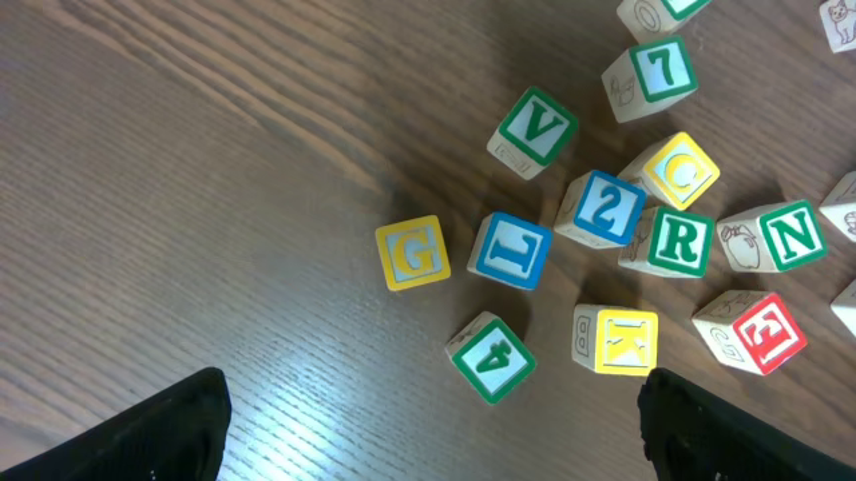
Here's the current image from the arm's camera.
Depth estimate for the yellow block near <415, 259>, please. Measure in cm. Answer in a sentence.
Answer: The depth is 20.1 cm.
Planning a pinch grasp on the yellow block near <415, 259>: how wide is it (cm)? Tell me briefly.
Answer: The yellow block near <415, 259>: about 3.0 cm.
